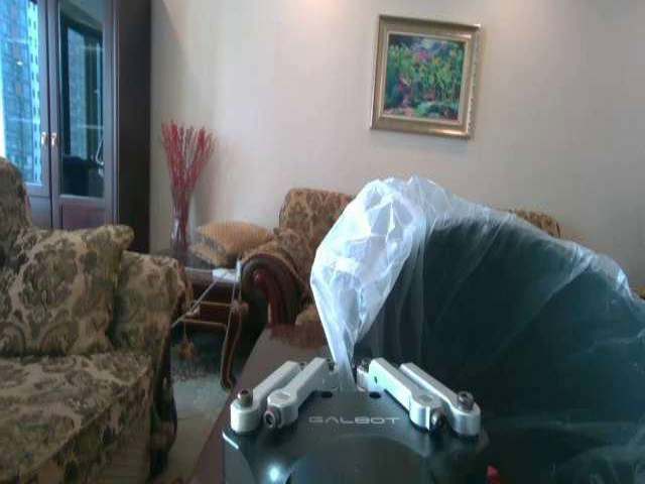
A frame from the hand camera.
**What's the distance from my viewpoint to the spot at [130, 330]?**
It's 1.23 meters away.

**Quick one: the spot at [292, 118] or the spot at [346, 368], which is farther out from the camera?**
It's the spot at [292, 118].

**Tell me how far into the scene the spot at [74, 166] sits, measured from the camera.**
It's about 2.32 meters away.

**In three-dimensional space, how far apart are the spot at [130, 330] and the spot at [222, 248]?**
Roughly 0.95 meters in a straight line.

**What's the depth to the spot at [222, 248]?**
Roughly 2.15 meters from the viewpoint.

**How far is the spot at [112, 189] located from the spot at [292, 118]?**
Roughly 1.36 meters.

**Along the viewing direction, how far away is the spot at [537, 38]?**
2.54 meters from the camera.

